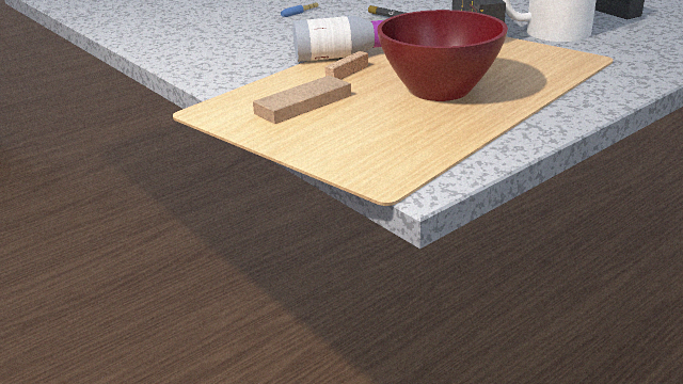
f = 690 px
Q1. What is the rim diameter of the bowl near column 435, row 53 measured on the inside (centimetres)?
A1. roughly 11.6 cm

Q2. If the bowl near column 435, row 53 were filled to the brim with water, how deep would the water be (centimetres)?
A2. roughly 5.9 cm

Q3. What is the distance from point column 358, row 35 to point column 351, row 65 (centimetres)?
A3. roughly 4.7 cm

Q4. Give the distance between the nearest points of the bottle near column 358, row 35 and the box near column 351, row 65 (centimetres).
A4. roughly 1.1 cm

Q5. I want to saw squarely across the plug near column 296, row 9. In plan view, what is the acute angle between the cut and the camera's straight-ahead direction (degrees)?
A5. roughly 41°

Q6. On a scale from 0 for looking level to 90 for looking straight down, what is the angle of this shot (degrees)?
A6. roughly 30°

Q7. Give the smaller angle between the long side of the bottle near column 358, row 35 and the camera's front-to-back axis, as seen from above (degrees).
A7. roughly 82°

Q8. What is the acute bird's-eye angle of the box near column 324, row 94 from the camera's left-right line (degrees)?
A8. roughly 41°

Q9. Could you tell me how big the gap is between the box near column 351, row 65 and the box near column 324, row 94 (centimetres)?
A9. roughly 1.4 cm

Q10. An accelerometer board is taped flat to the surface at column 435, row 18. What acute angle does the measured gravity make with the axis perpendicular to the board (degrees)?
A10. roughly 77°

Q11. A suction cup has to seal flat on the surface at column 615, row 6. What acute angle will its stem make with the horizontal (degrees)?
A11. roughly 0°

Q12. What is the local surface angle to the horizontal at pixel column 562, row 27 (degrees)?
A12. roughly 90°

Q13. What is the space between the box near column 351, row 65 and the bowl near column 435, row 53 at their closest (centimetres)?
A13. roughly 5.4 cm

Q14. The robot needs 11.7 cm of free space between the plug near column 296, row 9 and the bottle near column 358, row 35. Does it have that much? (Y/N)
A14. Y

